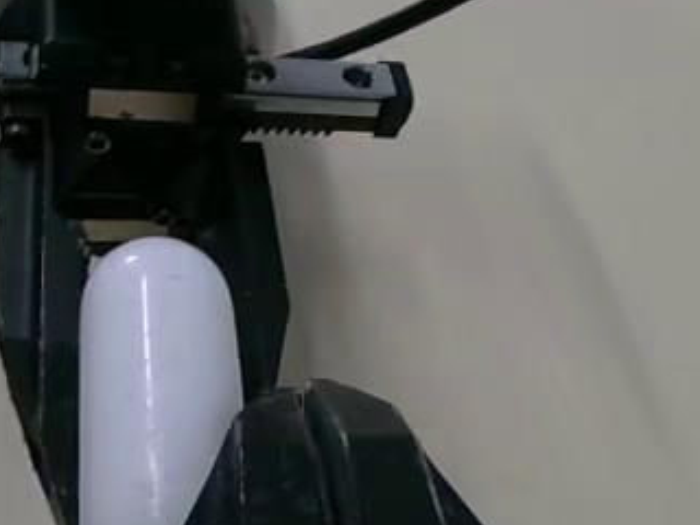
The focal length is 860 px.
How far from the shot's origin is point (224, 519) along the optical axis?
69 mm

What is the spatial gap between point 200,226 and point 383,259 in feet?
0.311

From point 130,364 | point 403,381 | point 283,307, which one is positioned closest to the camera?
point 130,364

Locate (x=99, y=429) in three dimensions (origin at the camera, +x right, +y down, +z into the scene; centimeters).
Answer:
(-3.0, 2.0, 9.9)

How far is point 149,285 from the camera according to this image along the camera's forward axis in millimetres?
114

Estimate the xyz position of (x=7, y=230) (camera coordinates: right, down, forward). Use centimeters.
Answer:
(-5.6, -0.5, 13.4)

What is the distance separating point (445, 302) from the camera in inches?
9.32

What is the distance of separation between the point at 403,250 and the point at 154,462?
158mm

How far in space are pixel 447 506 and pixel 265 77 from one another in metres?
0.100

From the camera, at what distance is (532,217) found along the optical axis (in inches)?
10.11

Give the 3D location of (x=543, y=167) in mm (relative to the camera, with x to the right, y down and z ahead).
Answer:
(58, -28, 267)

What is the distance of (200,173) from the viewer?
15.5 cm

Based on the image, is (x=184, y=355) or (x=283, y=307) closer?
(x=184, y=355)

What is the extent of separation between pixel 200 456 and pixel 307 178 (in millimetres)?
165

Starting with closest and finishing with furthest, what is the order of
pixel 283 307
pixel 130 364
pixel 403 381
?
pixel 130 364, pixel 283 307, pixel 403 381

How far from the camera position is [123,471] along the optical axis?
94 millimetres

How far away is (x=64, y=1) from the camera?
5.44 inches

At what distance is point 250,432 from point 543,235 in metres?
0.191

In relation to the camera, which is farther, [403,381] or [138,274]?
[403,381]

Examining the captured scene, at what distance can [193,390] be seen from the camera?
101 millimetres

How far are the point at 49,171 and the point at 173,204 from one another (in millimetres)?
24

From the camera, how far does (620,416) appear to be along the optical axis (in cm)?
22.5
